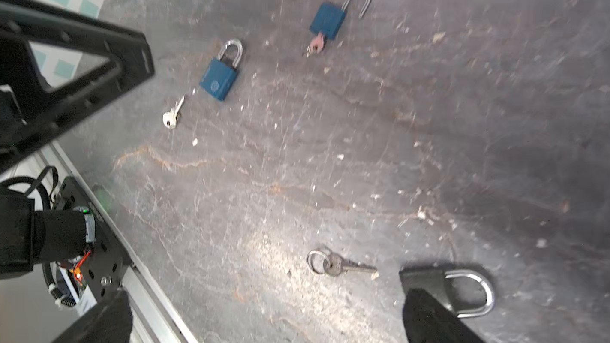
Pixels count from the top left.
From the camera's viewpoint, on which side of the small blue padlock located at column 329, row 19 is the black padlock located at column 451, row 287 not located: right or left? left
If a conveyor moved the larger blue padlock located at column 220, row 79 sideways until it reached the gripper, would it carry the larger blue padlock located at column 220, row 79 right or left in the camera image? right
Comparing closeness to the camera, which of these claims is a mistake: the black padlock located at column 451, row 287 is nearer or the larger blue padlock located at column 220, row 79 is nearer? the larger blue padlock is nearer
Which side of the black padlock located at column 451, row 287 would I tap, right or left as seen in the image, to move it closer to the larger blue padlock located at column 220, row 79? right
Is this statement true or false: the small blue padlock located at column 329, row 19 is not to the left of the loose silver key located at column 172, row 113? true
